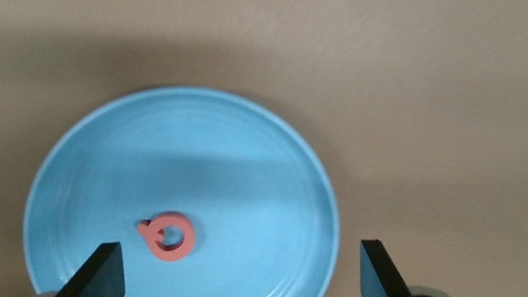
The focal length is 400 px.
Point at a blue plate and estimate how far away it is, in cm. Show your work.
Location: (245, 159)
Edges: (24, 217), (337, 217)
Size in the image = 337 - 24 = 313 px
Actual size ~ 19.5 cm
Depth = focal length * actual size / size in the image = 400 * 19.5 / 313 = 24.9 cm
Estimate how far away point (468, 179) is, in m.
0.29
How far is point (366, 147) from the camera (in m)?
0.28
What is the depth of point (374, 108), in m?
0.28
